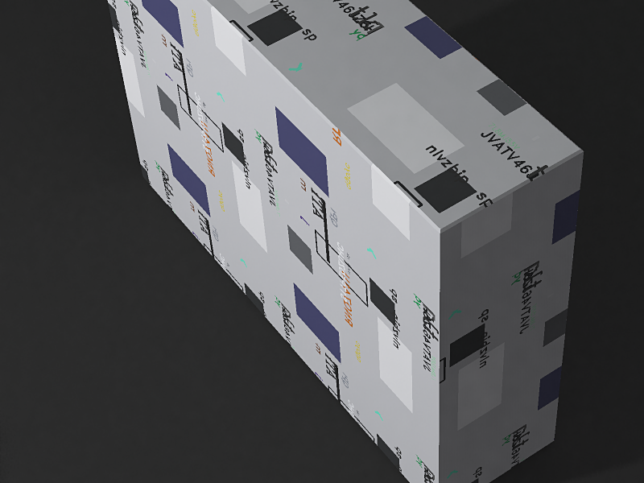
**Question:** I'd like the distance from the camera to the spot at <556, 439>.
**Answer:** 60.8cm

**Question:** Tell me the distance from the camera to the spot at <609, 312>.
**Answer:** 64.6cm

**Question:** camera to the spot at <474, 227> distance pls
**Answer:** 47.7cm

